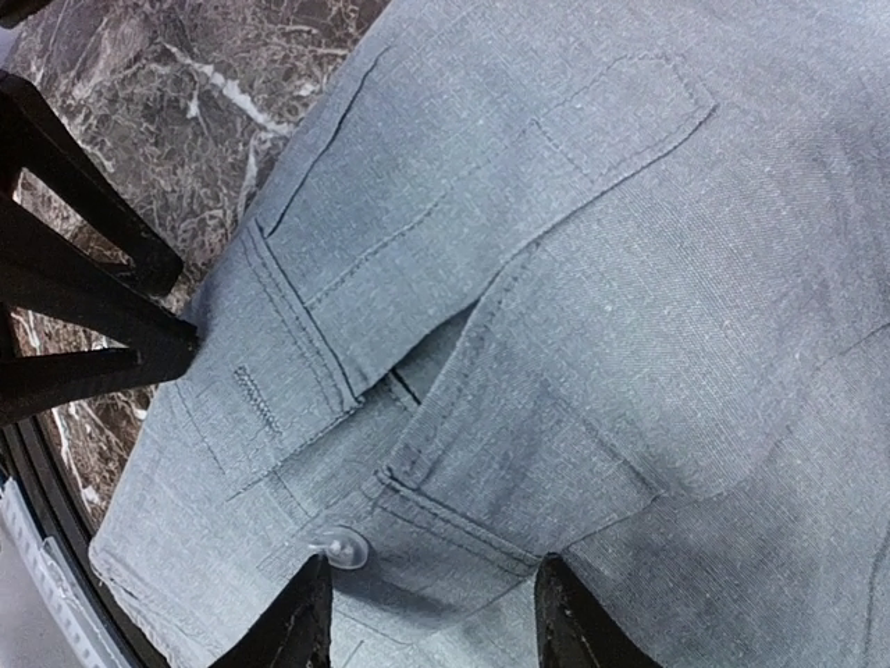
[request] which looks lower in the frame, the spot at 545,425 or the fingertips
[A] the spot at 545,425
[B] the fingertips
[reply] B
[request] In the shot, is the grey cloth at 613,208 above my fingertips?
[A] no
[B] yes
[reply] B
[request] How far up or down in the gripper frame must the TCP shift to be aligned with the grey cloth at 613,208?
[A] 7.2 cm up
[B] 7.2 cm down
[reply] A
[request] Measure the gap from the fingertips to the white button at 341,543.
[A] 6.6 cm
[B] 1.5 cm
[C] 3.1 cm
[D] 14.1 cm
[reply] C
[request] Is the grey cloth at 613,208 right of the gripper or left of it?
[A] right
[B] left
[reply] A
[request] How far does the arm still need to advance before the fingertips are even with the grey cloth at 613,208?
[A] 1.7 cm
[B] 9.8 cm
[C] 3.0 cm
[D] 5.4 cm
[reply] C
